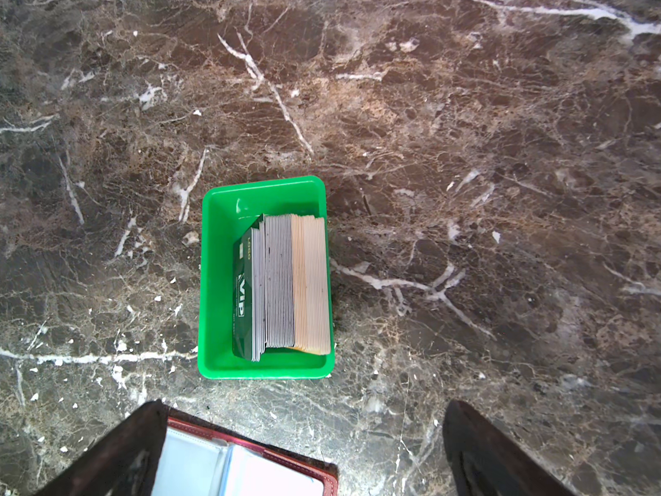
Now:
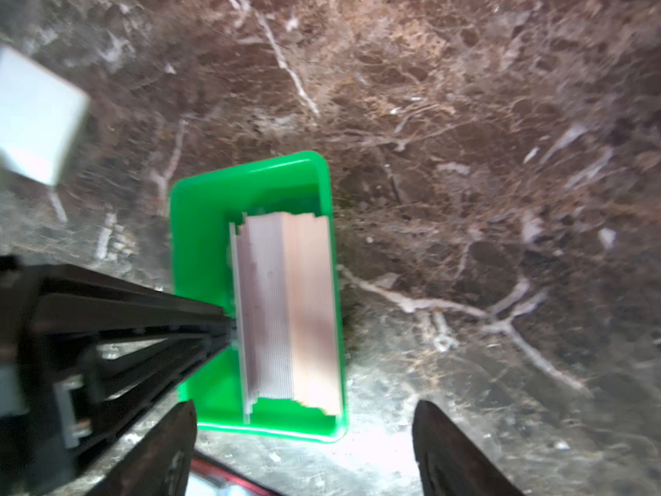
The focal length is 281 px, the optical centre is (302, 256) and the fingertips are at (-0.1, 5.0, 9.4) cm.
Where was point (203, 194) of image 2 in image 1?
[228, 200]
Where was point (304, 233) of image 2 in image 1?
[307, 228]
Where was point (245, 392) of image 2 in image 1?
[256, 343]
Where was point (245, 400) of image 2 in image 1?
[256, 350]
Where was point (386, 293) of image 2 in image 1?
[361, 276]
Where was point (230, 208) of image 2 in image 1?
[246, 213]
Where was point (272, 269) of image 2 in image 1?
[282, 252]
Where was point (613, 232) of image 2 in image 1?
[498, 233]
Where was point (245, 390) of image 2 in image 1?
[257, 342]
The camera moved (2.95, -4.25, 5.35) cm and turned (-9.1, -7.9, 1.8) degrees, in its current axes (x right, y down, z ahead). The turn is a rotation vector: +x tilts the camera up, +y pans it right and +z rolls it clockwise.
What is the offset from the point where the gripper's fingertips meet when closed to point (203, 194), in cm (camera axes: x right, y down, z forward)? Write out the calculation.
Same point in image 1: (228, 200)
Lens distortion: small
Corrected for the turn = (228, 200) rotated by (9.1, 7.9, -1.8) degrees = (264, 156)
Disparity in x = 264 - 203 = 61 px
Pixels from centre = 264 - 302 = -38 px
Depth = (focal length * move right - pixels from centre * move ahead) / disparity = (281 * 2.95 - (-38) * 5.35) / 61 = (828.95 - (-203.3)) / 61 = 1032.25 / 61 = 16.9 cm
Right of the camera ~ -6.0 cm
Down from the camera ~ -3.5 cm
From the fingertips = (right, down, depth) - fingertips = (-6.0, -3.5, 16.9) - (-0.1, 5.0, 9.4) = (-5.9, -8.5, 7.5) cm
Between the fingers? no
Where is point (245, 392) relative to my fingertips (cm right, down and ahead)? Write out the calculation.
Same point in image 1: (256, 343)
Lens distortion: small
Corrected for the turn = (256, 343) rotated by (9.1, 7.9, -1.8) degrees = (298, 296)
Disparity in y = 296 - 392 = -96 px
Pixels from centre = 296 - 256 = 40 px
Depth = (focal length * move down - pixels from centre * move ahead) / disparity = (281 * (-4.25) - 40 * 5.35) / (-96) = (-1194.25 - 214) / (-96) = -1408.25 / (-96) = 14.7 cm
Right of the camera ~ -3.0 cm
Down from the camera ~ 6.6 cm
From the fingertips = (right, down, depth) - fingertips = (-3.0, 6.6, 14.7) - (-0.1, 5.0, 9.4) = (-2.9, 1.6, 5.3) cm
Between the fingers? no
